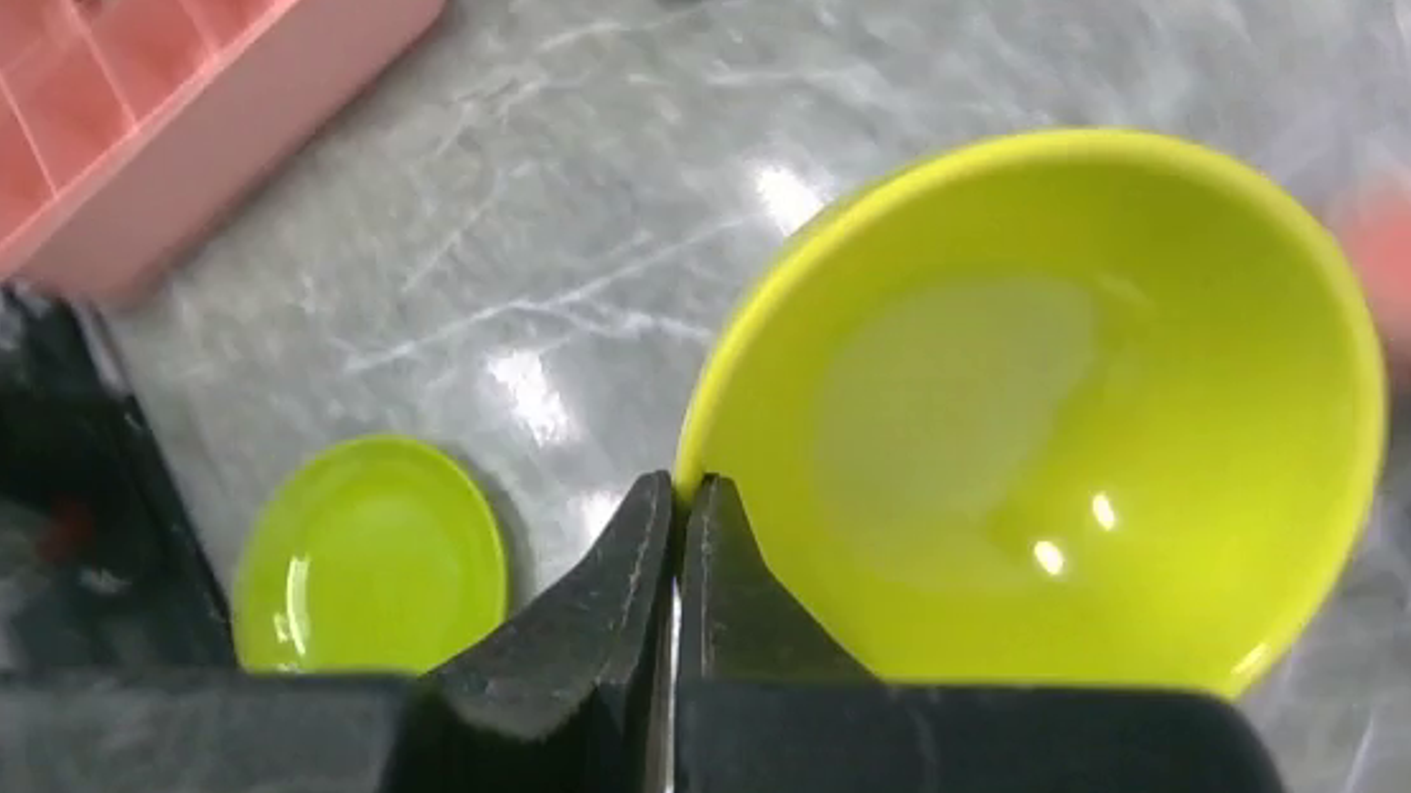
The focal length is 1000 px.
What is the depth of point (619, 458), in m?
0.479
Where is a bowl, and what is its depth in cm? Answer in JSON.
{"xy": [1043, 405], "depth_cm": 18.3}
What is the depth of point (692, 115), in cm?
50.8
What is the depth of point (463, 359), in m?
0.516
